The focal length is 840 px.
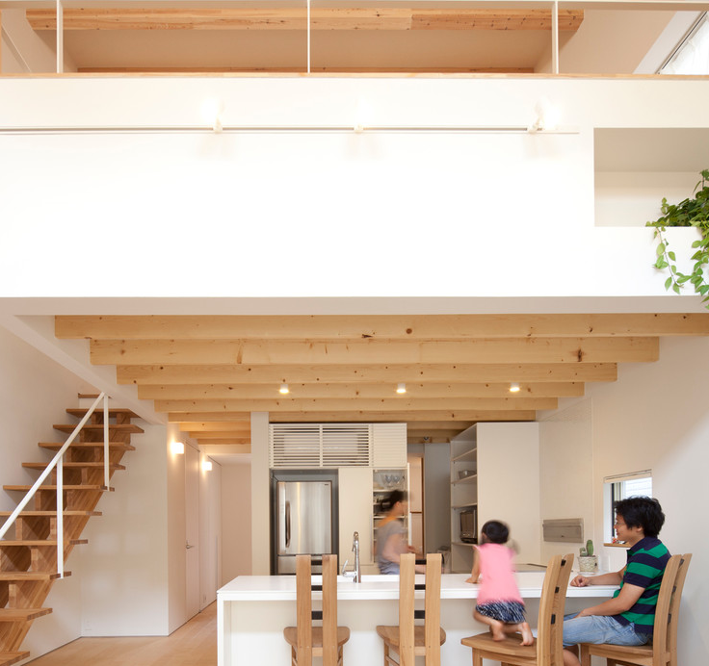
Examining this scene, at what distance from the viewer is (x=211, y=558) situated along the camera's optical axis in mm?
12190

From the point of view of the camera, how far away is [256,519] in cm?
928

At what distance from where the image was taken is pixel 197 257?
13.8ft

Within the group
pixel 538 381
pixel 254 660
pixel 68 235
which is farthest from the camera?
pixel 538 381

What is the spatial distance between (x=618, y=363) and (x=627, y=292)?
8.30ft

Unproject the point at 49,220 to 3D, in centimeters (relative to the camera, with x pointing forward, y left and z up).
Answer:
(414, 153, 56)

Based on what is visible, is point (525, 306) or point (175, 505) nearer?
point (525, 306)

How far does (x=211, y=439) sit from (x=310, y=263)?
7240 millimetres

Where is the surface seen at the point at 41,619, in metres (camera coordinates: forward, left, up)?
(7.38, 2.79, -2.55)

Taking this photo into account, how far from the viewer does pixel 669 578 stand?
4.84 meters

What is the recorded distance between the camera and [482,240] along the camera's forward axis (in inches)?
169

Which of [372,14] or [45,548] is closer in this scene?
[45,548]

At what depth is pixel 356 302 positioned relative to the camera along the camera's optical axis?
169 inches

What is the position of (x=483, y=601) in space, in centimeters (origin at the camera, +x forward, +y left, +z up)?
(540, -81, -171)

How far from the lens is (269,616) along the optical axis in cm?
586

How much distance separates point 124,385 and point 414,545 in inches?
257

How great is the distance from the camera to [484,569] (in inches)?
214

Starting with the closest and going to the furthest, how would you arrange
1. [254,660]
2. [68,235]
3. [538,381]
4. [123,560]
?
[68,235] → [254,660] → [538,381] → [123,560]

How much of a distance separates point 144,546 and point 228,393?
2.27 meters

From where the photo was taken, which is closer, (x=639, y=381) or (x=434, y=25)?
(x=639, y=381)

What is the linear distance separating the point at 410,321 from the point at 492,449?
169 inches

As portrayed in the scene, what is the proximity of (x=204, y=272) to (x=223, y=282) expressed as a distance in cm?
11

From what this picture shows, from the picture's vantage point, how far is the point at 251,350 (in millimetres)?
5891
